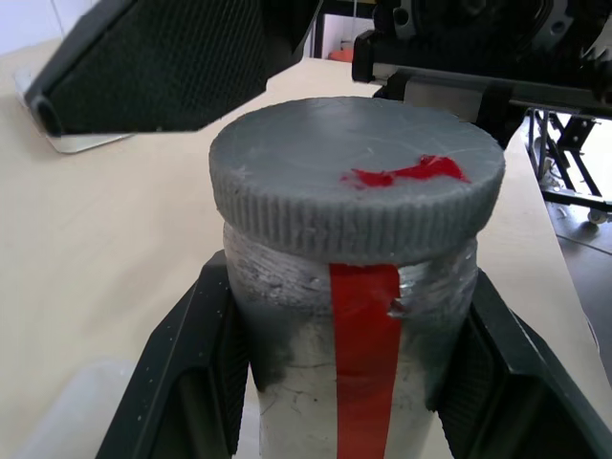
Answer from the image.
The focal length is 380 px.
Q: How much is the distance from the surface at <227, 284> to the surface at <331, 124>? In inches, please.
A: Approx. 1.4in
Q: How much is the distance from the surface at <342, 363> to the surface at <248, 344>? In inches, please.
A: Approx. 0.9in
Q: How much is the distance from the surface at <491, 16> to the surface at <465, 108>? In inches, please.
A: Approx. 0.9in
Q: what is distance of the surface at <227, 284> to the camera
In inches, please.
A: Approx. 2.8in
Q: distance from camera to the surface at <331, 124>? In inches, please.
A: Approx. 2.7in
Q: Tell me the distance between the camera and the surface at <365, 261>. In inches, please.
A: Approx. 2.1in
